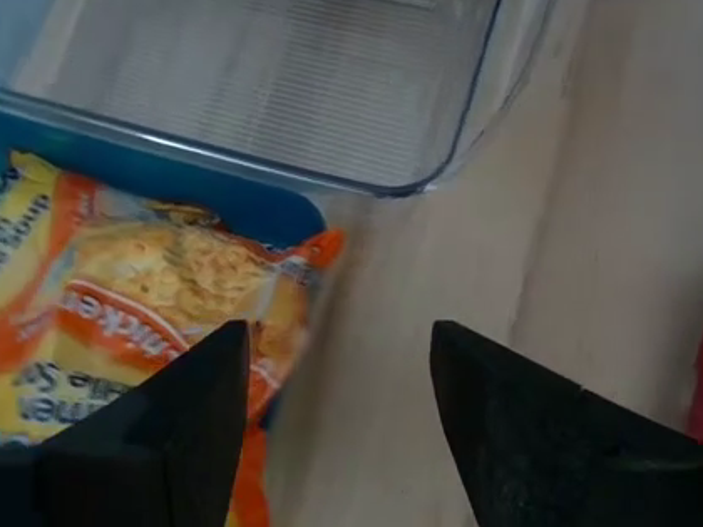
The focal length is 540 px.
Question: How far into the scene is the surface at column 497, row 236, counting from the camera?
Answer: 250 millimeters.

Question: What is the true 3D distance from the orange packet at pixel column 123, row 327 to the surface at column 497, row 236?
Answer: 166 millimeters.

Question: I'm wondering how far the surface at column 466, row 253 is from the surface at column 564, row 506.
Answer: 187 millimeters.

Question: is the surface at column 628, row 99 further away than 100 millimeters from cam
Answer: Yes.

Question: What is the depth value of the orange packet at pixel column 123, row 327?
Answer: 157 millimeters.

